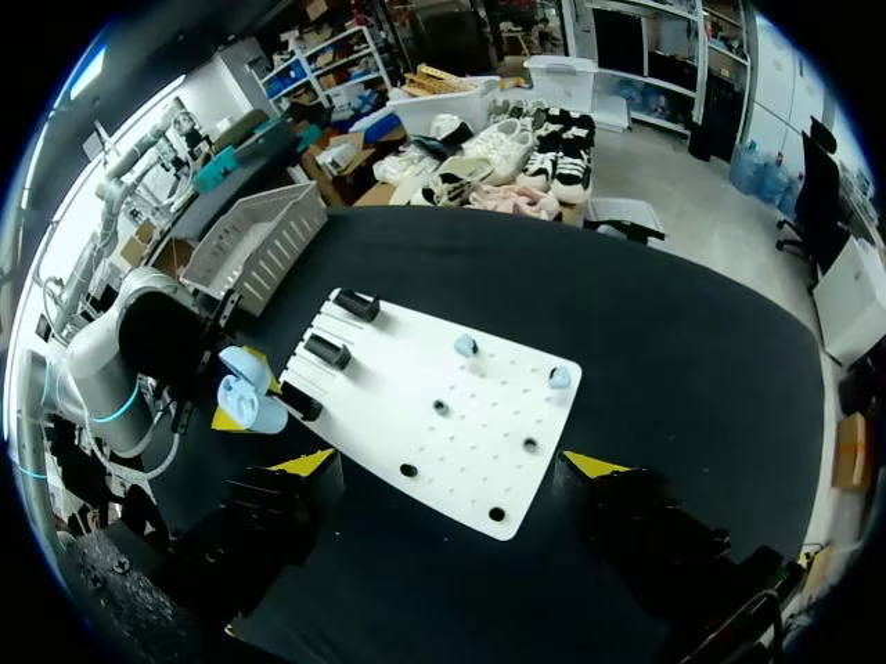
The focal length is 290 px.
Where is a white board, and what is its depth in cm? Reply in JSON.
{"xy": [478, 466], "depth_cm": 21.8}
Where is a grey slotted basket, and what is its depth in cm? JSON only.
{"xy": [269, 234], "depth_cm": 34.6}
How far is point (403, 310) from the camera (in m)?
0.305
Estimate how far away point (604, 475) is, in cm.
7.4
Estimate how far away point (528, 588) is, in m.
0.167
